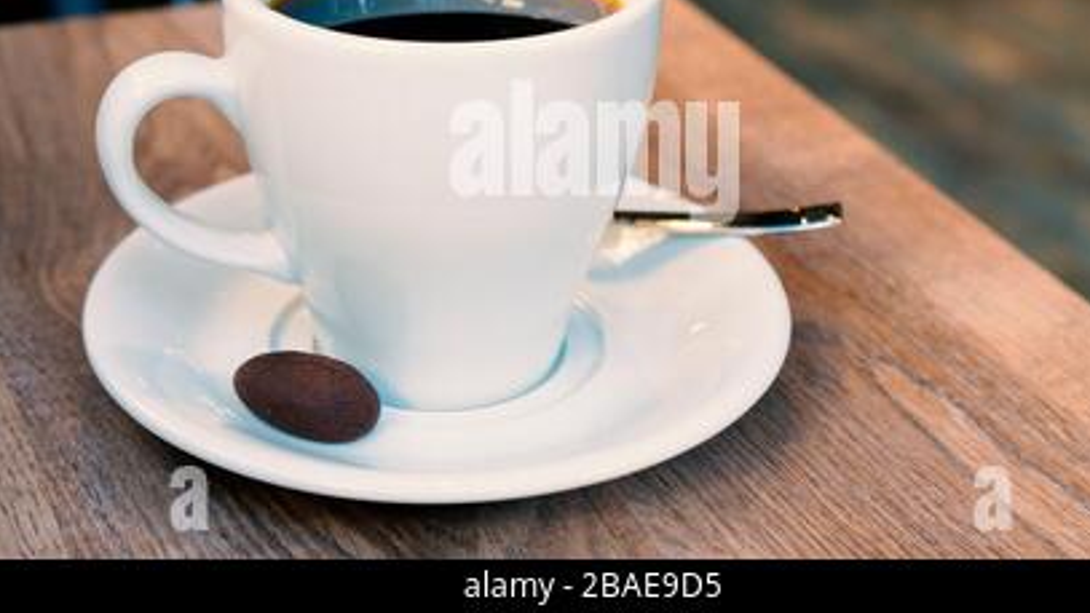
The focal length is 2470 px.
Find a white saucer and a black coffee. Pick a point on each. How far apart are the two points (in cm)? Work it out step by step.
White saucer: pixel (528, 445), depth ≈ 48.0 cm
Black coffee: pixel (445, 1), depth ≈ 51.0 cm
Offset in the image plane ≈ 9.1 cm
Depth offset = 51.0 - 48.0 = 3.0 cm
Distance = √(offset in the image plane² + depth offset²) = √(9.1² + 3.0²) = 9.6 cm
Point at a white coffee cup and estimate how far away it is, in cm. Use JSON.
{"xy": [397, 148], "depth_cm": 46.3}
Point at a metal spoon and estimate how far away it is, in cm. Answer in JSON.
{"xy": [737, 220], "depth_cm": 54.2}
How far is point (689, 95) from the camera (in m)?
0.66
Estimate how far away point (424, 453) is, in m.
0.48
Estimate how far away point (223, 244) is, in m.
0.50
